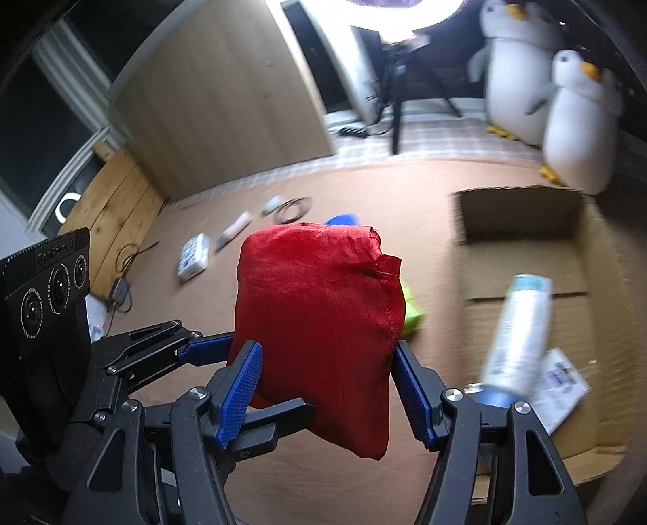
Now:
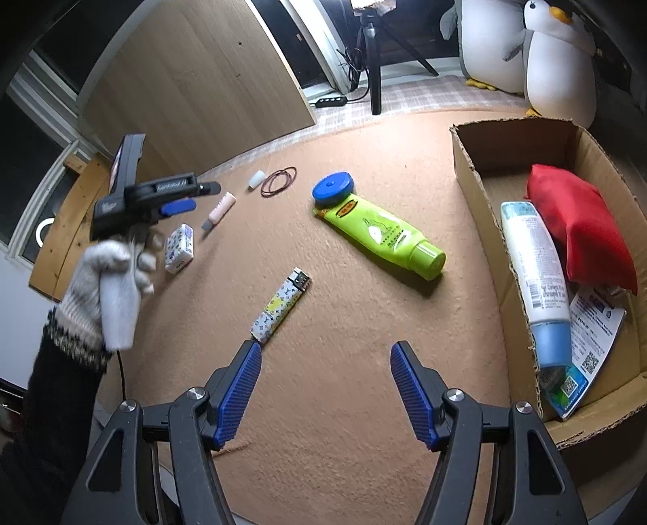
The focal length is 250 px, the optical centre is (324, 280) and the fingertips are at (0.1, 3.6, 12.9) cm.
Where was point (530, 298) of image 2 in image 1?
[491, 366]
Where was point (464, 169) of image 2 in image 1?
[458, 237]
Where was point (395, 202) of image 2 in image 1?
[393, 252]
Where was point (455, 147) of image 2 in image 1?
[455, 212]
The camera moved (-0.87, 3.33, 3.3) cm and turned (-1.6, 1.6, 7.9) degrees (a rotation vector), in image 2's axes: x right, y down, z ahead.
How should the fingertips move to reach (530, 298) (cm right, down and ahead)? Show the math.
Same point in image 1: (491, 366)
Lens distortion: too large to triangulate
Depth ≈ 12.7 cm
Right of the camera ≈ 14.0 cm
Down from the camera ≈ 1.2 cm
Offset = (right, down, depth) - fingertips = (14.0, 1.2, 12.7) - (0.1, 3.6, 12.9) = (13.9, -2.4, -0.2) cm
Is that point where the fingertips would close? no
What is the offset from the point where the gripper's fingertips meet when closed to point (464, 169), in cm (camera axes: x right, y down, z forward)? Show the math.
Same point in image 1: (458, 237)
Lens distortion: too large to triangulate
Depth ≈ 17.6 cm
Right of the camera ≈ 12.1 cm
Down from the camera ≈ -9.7 cm
Offset = (right, down, depth) - fingertips = (12.1, -9.7, 17.6) - (0.1, 3.6, 12.9) = (12.0, -13.3, 4.7) cm
Is that point where the fingertips would close? no
